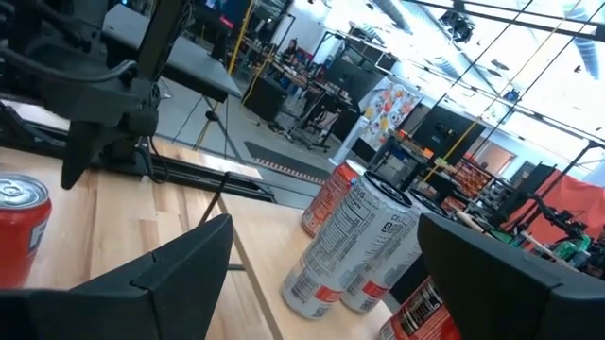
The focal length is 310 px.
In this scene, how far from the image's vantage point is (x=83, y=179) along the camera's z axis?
0.515 m

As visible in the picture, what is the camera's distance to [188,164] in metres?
0.725

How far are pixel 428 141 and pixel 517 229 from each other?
3.522ft

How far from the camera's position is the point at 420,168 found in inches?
116.13

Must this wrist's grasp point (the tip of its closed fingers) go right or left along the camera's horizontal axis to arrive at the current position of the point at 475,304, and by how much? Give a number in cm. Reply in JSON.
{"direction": "right", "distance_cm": 3.5}

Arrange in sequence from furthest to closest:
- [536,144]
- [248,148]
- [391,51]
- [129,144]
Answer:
[391,51] > [536,144] > [248,148] > [129,144]

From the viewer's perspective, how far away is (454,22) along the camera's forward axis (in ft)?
15.479

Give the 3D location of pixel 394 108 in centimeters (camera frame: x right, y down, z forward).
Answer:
(162.5, -107.9, 523.1)

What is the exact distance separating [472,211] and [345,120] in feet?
8.416

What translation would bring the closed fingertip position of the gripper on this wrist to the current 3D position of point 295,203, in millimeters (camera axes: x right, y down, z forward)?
(-49, 284, 2770)

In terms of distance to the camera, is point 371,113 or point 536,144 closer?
point 536,144

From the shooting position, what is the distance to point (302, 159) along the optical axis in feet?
13.639

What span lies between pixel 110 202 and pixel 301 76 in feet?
15.410

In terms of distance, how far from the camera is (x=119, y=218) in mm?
489

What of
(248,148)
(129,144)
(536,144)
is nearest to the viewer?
(129,144)

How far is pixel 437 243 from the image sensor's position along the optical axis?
3.74 inches

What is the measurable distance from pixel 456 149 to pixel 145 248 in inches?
103.34

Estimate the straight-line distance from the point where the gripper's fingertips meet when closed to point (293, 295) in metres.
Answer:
0.232

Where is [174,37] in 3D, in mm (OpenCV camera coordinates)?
(-205, -220, 499)

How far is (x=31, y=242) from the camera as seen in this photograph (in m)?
0.296

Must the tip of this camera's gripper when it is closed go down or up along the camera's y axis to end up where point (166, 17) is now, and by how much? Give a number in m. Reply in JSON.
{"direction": "up", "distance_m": 0.261}

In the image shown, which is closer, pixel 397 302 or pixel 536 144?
pixel 397 302

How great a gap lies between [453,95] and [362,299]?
16.908 ft

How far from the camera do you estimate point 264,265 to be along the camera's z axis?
1.158ft

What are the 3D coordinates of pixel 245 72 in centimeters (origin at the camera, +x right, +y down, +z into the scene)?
(-89.4, -163.4, 505.2)

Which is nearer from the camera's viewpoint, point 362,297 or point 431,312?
point 431,312

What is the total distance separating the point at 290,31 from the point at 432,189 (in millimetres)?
3538
